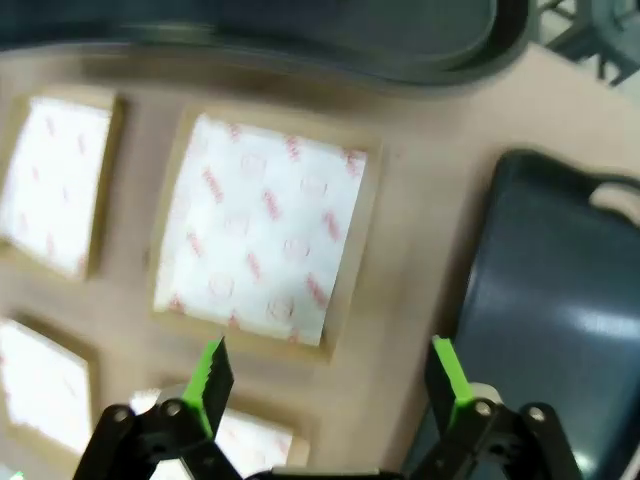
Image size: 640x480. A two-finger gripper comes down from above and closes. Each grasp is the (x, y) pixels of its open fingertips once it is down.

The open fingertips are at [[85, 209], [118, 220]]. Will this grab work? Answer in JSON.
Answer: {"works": true}

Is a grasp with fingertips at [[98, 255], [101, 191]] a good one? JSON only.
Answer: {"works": false, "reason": "too_narrow"}

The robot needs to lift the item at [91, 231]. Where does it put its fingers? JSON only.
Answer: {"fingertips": [[89, 163], [130, 187]]}

